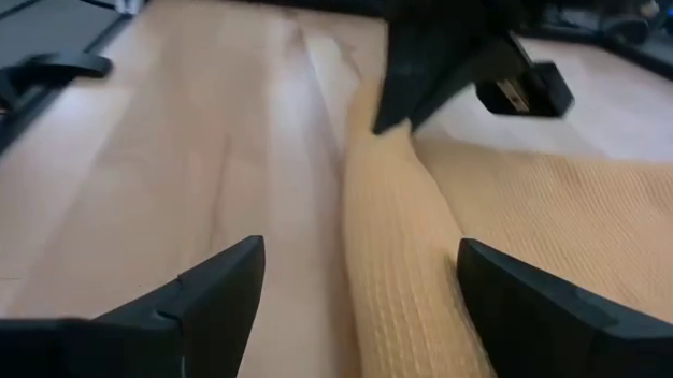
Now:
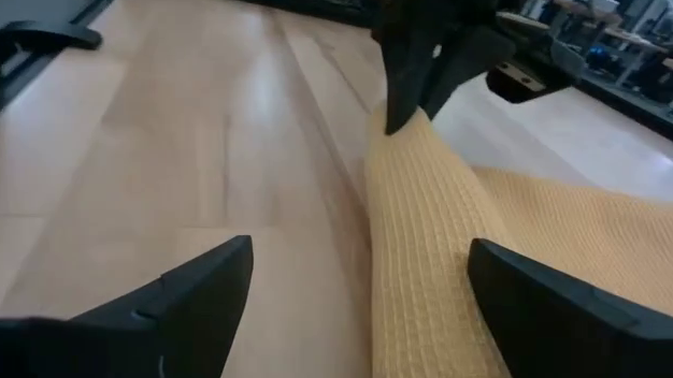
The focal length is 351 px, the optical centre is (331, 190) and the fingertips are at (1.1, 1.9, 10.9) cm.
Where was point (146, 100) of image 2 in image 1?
[148, 129]
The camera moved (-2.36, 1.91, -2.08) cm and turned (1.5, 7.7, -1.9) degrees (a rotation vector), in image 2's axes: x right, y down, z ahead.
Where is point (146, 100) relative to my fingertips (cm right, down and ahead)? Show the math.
Same point in image 1: (148, 129)
Lens distortion: small
Without the rotation = (148, 129) rotated by (-1.5, -7.7, 1.9) degrees = (86, 126)
Disparity in x = 86 − 146 = -60 px
Pixels from centre = 86 − 331 = -245 px
Depth = (focal length × move right − pixels from centre × move ahead) / disparity = (351 × (-2.36) − (-245) × (-2.08)) / (-60) = (-828.36 − 509.6) / (-60) = -1337.96 / (-60) = 22.3 cm
Right of the camera = (x − centre x) × depth / focal length = (146 − 331) × 22.3 / 351 = -11.8 cm
Down from the camera = (y − centre y) × depth / focal length = (100 − 190) × 22.3 / 351 = -5.7 cm
From the fingertips = (right, down, depth) − fingertips = (-11.8, -5.7, 22.3) − (1.1, 1.9, 10.9) = (-12.9, -7.6, 11.4) cm
Would closing now pinch that exact spot? no
